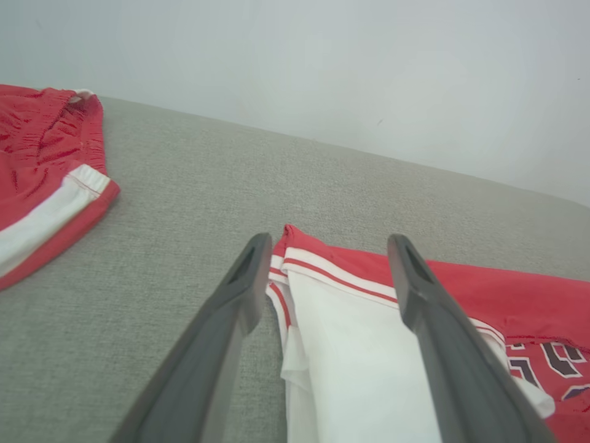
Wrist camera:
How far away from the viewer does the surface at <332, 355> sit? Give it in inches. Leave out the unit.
6.2

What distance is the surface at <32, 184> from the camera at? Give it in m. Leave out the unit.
0.185

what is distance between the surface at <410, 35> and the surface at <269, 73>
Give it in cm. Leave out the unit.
24.9

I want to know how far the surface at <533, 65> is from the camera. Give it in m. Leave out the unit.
0.529

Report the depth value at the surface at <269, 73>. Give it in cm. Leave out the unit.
52.3

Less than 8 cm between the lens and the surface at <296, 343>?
Nope

